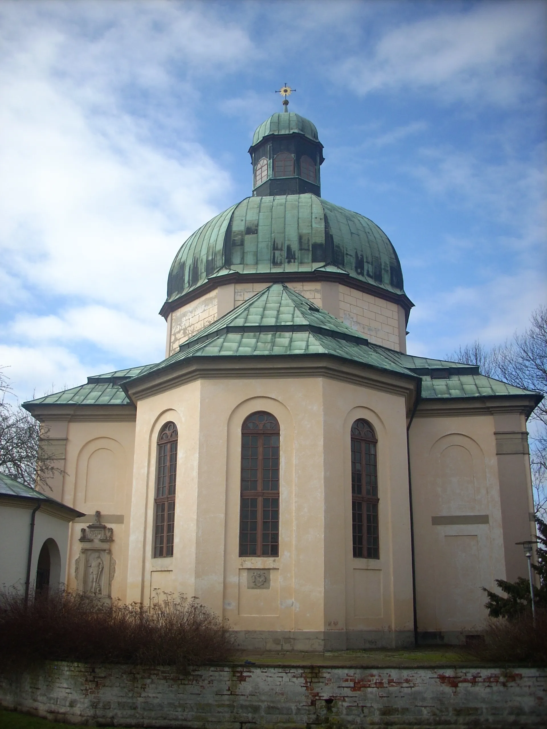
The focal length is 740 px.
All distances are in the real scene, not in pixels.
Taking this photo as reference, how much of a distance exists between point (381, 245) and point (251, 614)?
1490 centimetres

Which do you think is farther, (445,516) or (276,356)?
(445,516)

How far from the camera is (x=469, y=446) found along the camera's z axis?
2298 centimetres

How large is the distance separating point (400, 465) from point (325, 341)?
12.5 feet

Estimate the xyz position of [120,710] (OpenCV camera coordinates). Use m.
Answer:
(-2.43, 5.52, 11.88)

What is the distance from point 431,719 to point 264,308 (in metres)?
12.5

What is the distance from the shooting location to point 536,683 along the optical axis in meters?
11.8

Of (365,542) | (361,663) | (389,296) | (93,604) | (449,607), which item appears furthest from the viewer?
(389,296)

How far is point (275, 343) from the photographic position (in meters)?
19.2

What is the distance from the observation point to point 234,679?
1191cm

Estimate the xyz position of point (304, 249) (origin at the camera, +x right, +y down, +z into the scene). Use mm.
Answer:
(1060, -3904, 25297)

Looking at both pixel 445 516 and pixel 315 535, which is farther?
pixel 445 516

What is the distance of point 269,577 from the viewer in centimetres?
1705

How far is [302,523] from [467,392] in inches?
344

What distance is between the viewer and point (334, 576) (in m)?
17.0

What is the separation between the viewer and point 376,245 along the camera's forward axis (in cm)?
2675

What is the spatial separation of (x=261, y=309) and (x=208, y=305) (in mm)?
4129

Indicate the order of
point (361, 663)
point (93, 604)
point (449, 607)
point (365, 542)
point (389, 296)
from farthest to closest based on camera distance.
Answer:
point (389, 296)
point (449, 607)
point (365, 542)
point (93, 604)
point (361, 663)

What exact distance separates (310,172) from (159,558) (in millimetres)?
18744

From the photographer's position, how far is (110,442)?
2384cm

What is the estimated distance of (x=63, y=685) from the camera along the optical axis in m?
12.2

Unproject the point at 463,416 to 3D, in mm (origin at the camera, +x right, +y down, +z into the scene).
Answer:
(5911, 1610, 23188)

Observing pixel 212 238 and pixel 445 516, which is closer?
pixel 445 516
